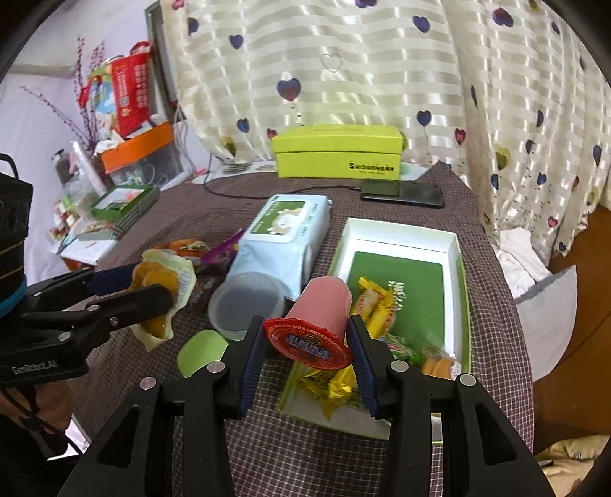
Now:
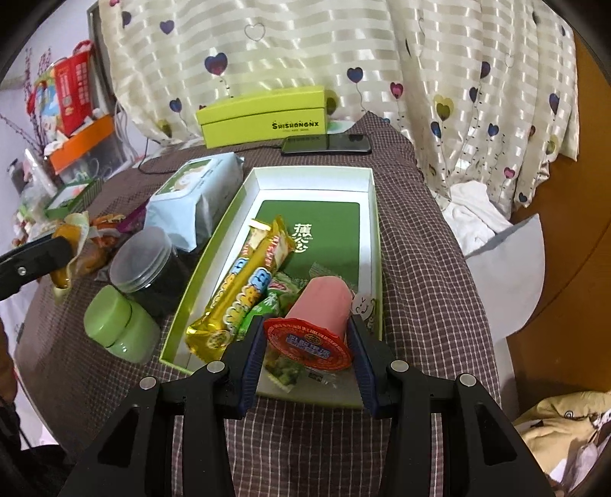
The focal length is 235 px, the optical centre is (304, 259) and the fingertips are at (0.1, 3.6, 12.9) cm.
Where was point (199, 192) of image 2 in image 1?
[304, 240]
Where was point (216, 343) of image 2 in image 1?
[343, 402]
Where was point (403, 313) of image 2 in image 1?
[476, 369]
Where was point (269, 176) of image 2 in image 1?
[362, 228]
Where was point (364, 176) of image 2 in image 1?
[448, 240]
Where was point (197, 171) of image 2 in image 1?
[294, 214]
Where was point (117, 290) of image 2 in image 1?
[223, 337]
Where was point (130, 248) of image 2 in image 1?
[234, 293]
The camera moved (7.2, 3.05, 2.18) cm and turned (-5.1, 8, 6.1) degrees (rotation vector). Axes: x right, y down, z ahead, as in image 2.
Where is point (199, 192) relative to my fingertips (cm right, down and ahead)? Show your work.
Same point in image 1: (304, 240)
Lens distortion: too large to triangulate
Depth ≈ 22.2 cm
Right of the camera ≈ -11.0 cm
Down from the camera ≈ -7.1 cm
Offset = (right, down, depth) - fingertips = (-11.0, -7.1, 22.2) - (0.1, 3.6, 12.9) = (-11.1, -10.7, 9.3) cm
Would closing now pinch that exact spot? no
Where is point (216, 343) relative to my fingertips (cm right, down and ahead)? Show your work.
Same point in image 1: (343, 402)
Lens distortion: too large to triangulate
Depth ≈ 13.8 cm
Right of the camera ≈ -5.7 cm
Down from the camera ≈ 5.4 cm
Offset = (right, down, depth) - fingertips = (-5.7, 5.4, 13.8) - (0.1, 3.6, 12.9) = (-5.8, 1.8, 0.9) cm
Would closing now pinch that exact spot? no
